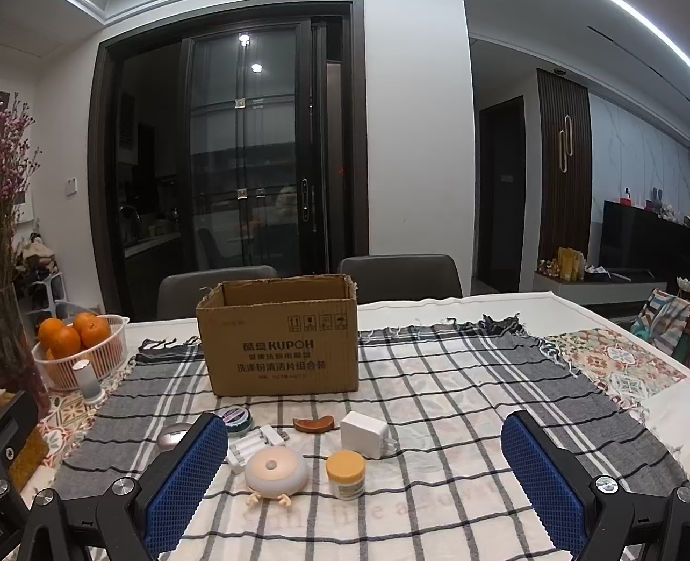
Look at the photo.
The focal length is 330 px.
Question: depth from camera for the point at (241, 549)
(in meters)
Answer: Approx. 0.22 metres.

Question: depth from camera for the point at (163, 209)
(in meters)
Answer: Approx. 3.36 metres.

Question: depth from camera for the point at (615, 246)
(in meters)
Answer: Approx. 2.56 metres.

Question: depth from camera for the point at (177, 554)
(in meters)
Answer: Approx. 0.20 metres.

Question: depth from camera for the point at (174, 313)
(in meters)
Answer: Approx. 0.86 metres.

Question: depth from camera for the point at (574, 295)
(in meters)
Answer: Approx. 2.33 metres.

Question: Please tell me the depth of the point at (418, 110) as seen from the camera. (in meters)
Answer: Approx. 1.55 metres.

